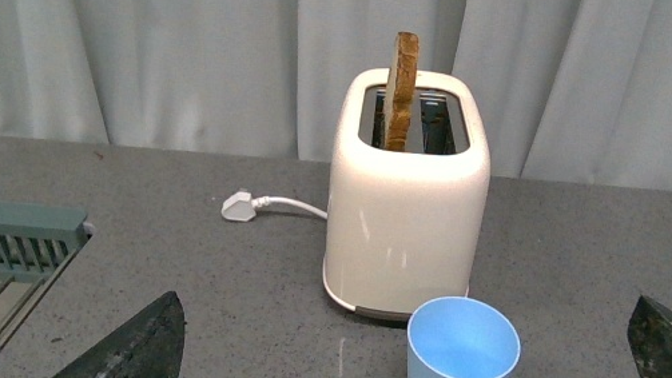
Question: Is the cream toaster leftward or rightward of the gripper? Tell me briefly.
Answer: It's right for the cream toaster.

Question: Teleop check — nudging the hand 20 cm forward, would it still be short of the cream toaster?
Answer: yep

